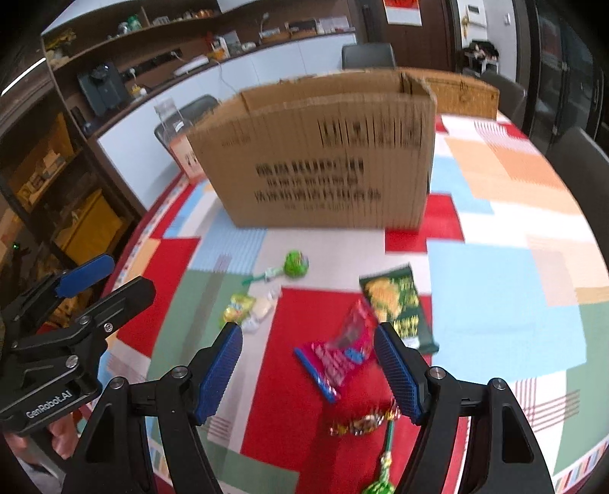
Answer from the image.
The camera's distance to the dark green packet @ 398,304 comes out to 7.7 inches.
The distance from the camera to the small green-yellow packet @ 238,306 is 9.0 inches.
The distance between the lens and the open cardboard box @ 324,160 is 7.6 inches.
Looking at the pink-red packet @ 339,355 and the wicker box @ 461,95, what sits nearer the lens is the pink-red packet.
